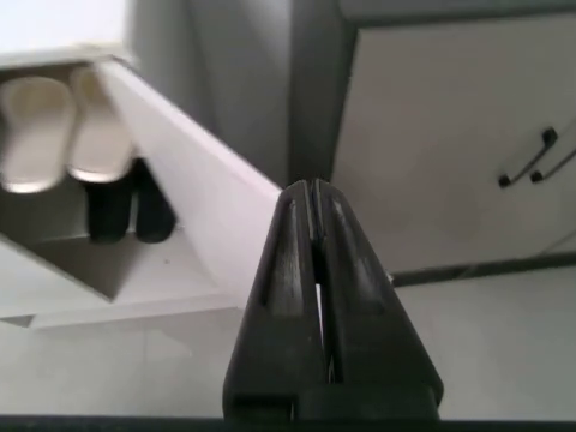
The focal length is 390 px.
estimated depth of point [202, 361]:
100.9 cm
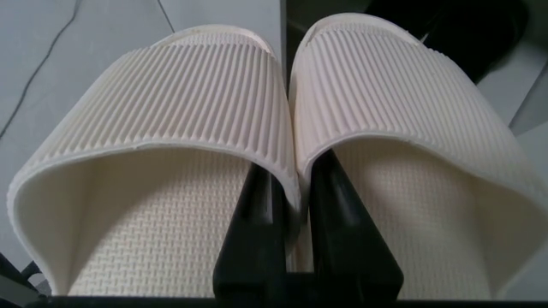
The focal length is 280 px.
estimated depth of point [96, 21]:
102.0 cm
